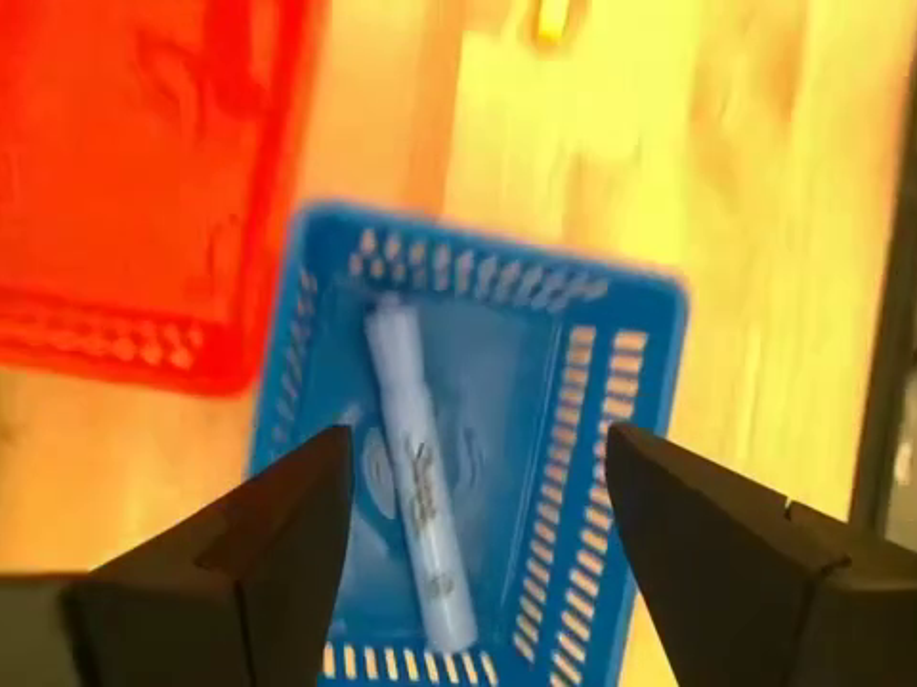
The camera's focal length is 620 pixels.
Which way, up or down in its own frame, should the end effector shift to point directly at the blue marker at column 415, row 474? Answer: Shift down.
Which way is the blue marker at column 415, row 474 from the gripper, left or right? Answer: Left, no doubt.
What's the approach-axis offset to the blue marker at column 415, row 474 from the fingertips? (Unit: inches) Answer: 3.3 inches from the fingertips.
